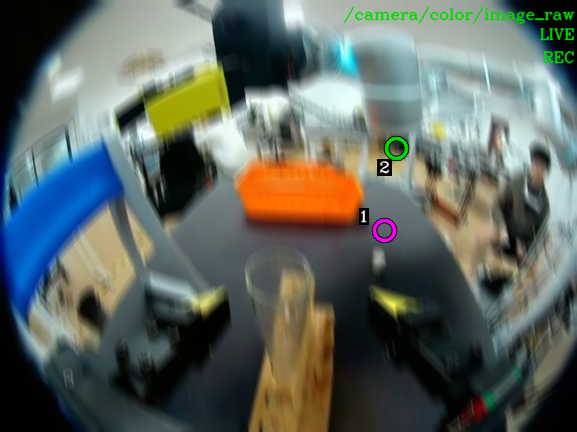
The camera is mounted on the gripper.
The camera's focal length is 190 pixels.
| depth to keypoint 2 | 3.86 m. |
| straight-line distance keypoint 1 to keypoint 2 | 4.45 m. |
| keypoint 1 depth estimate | 0.41 m. |
